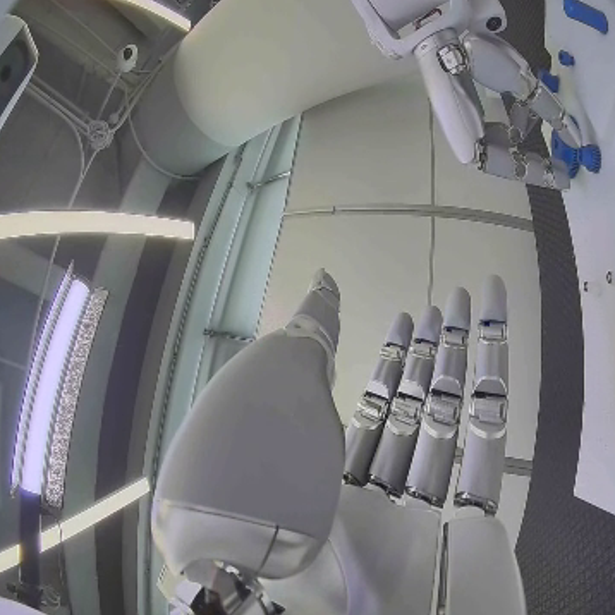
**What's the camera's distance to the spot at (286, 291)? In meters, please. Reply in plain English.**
I'd say 1.28 m.

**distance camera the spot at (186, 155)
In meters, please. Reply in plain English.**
The camera is 1.56 m from the spot at (186, 155).

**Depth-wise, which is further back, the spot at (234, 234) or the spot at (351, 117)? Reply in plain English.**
It would be the spot at (234, 234).

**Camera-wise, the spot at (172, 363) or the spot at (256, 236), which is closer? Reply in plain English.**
Going with the spot at (172, 363).

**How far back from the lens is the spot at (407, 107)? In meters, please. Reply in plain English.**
Looks like 1.20 m.

